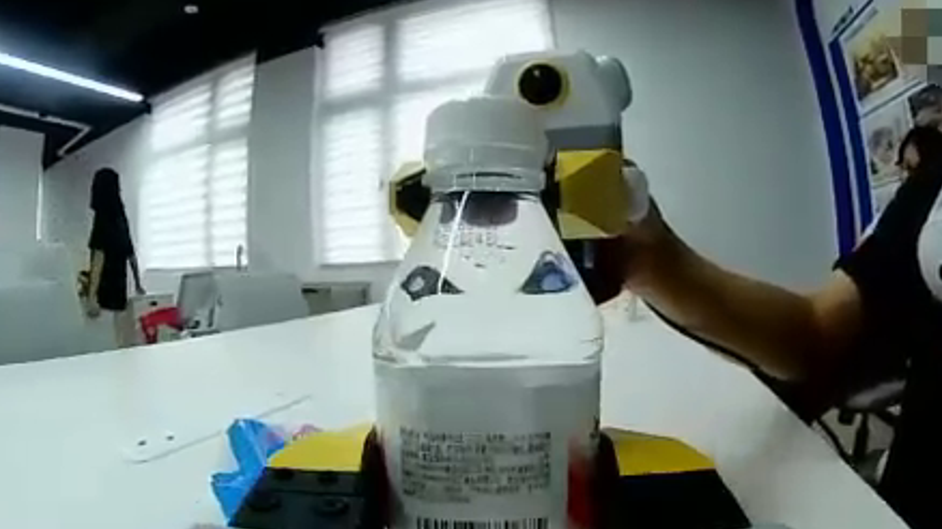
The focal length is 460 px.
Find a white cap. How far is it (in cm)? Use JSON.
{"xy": [480, 132], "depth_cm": 9.8}
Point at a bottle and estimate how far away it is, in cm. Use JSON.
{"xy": [491, 330], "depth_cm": 8.6}
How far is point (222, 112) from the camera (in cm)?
308.8
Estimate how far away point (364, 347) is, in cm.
84.6
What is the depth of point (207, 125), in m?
3.120
